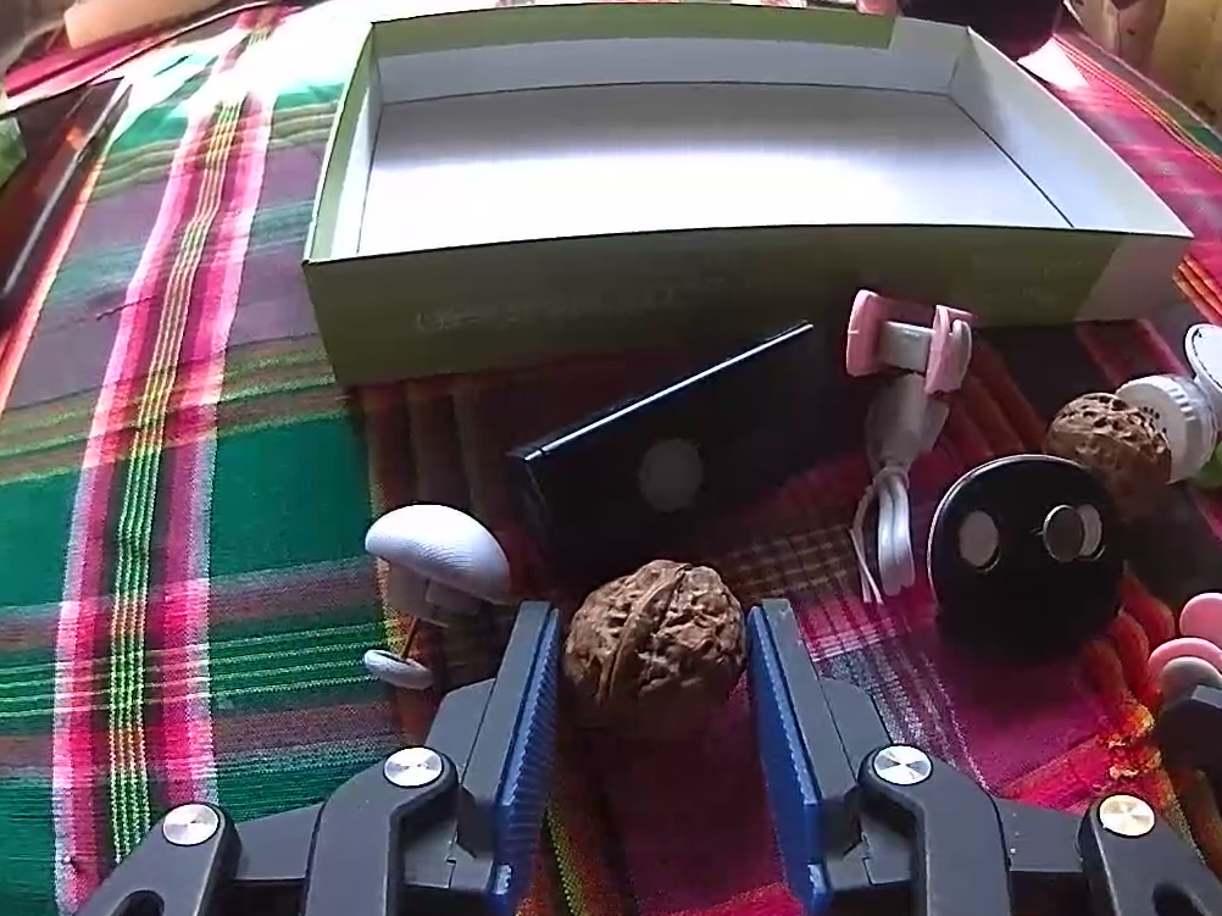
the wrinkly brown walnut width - 1 inch
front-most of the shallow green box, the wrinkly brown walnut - the wrinkly brown walnut
